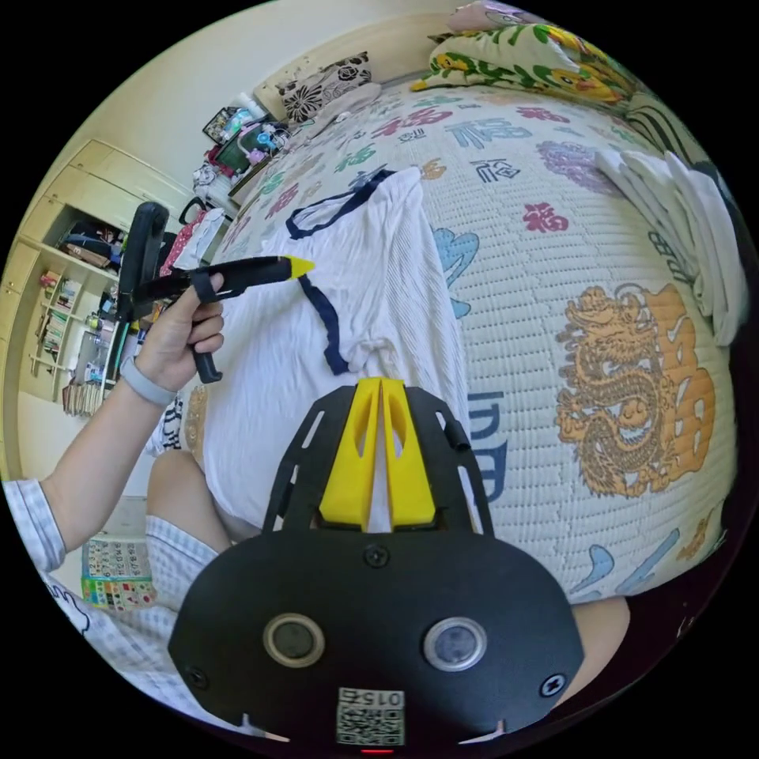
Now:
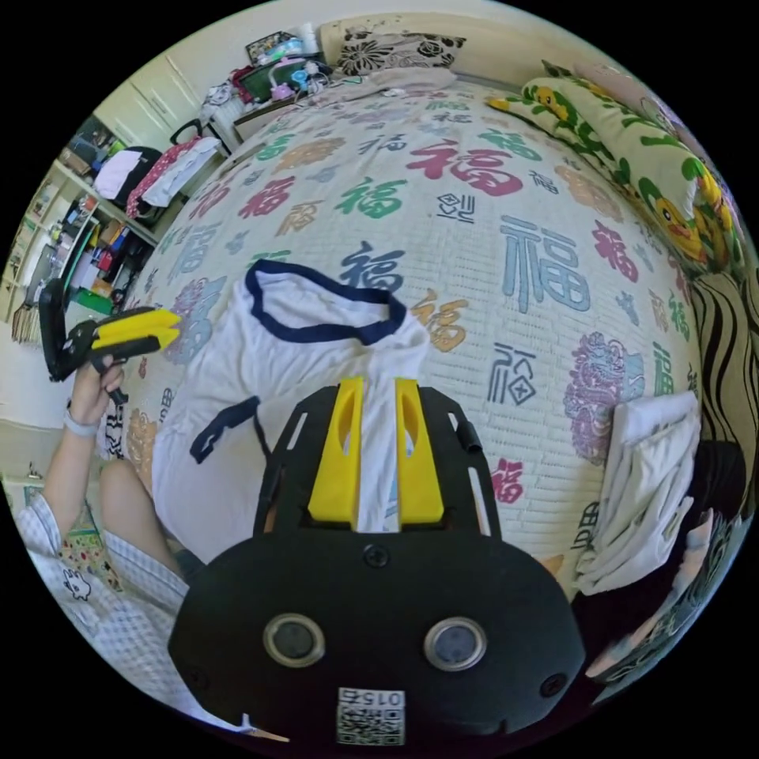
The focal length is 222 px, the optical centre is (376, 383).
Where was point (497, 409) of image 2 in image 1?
[498, 184]
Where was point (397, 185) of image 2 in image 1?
[369, 146]
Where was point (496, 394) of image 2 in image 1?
[491, 178]
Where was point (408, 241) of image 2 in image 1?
[388, 158]
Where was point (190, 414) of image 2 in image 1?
[245, 340]
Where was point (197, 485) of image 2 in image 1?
[248, 403]
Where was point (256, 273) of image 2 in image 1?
[289, 222]
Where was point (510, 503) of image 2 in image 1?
[567, 230]
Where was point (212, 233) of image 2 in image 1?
[246, 240]
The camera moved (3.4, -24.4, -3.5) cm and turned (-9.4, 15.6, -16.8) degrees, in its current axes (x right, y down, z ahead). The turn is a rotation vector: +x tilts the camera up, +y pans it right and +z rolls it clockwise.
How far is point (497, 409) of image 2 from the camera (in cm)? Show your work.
In image 1: (498, 184)
Lens distortion: too large to triangulate
Depth ≈ 21.2 cm
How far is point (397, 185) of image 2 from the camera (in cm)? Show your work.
In image 1: (369, 146)
Lens distortion: too large to triangulate
Depth ≈ 27.3 cm
